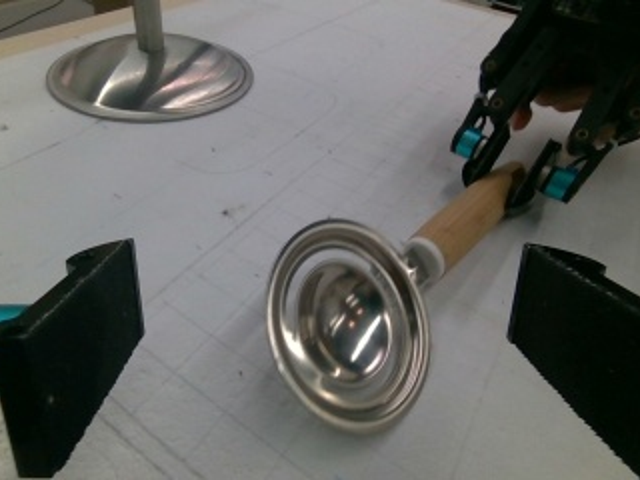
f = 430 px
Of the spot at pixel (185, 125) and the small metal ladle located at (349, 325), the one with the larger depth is the spot at pixel (185, 125).
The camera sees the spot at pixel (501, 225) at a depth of 0.240 m.
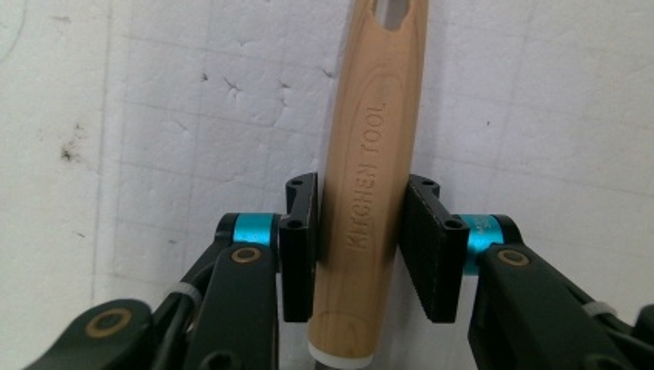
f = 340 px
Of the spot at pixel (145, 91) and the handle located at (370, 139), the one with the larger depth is the spot at pixel (145, 91).
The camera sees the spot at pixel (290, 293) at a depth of 0.072 m.
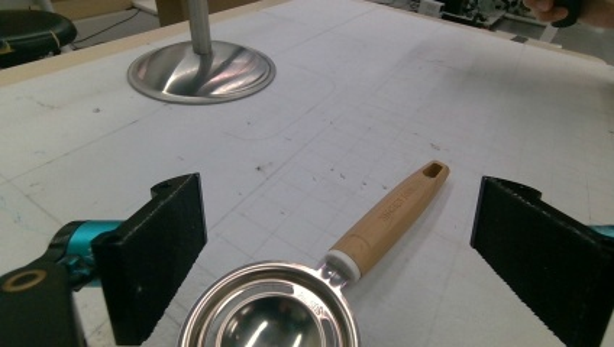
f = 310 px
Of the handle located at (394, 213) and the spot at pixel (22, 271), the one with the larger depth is the handle located at (394, 213).
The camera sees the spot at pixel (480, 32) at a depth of 0.554 m.
